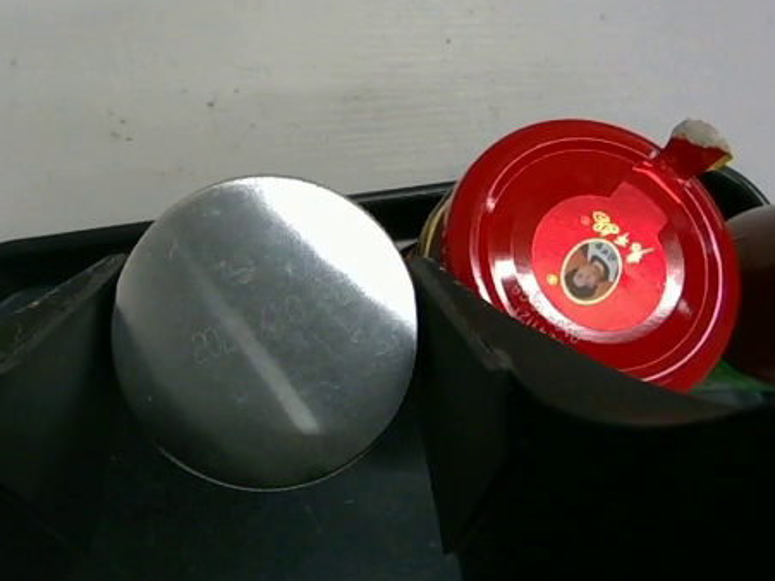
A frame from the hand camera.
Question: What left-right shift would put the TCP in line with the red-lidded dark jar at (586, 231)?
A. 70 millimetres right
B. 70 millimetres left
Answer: A

